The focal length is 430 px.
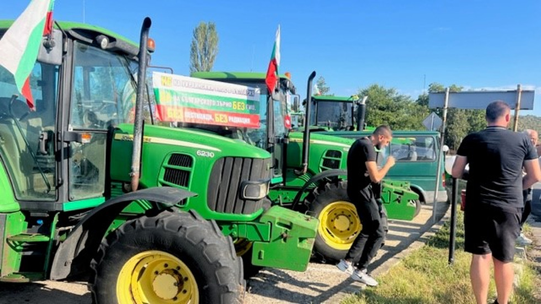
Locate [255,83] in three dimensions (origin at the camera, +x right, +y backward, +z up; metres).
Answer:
(-0.22, -6.39, 1.03)

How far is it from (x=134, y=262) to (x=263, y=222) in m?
1.15

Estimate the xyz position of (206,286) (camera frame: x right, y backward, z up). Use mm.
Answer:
(-477, -3164, -994)

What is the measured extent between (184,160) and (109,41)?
135 centimetres

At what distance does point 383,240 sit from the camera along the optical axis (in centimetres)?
472

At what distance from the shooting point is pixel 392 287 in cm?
438

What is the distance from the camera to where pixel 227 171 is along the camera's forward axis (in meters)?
3.77

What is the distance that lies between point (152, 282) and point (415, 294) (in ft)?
8.31

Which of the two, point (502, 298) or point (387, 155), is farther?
point (387, 155)

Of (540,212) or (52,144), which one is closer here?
(52,144)

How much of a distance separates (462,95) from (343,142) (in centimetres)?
237

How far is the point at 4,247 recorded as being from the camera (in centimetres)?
352

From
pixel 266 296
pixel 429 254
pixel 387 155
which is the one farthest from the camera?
pixel 387 155

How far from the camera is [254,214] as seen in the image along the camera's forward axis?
12.8ft

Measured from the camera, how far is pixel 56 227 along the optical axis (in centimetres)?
380

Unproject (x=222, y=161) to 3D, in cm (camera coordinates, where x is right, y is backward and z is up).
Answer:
(-42, -376, -8)

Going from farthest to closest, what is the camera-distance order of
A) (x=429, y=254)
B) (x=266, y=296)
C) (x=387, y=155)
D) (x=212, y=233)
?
(x=387, y=155)
(x=429, y=254)
(x=266, y=296)
(x=212, y=233)

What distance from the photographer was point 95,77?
155 inches

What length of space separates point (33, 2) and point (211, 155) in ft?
5.85

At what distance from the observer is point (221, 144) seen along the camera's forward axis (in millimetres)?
3807

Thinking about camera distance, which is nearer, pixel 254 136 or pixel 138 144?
pixel 138 144

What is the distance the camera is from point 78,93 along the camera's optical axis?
3.77m

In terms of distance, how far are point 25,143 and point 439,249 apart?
5299 millimetres
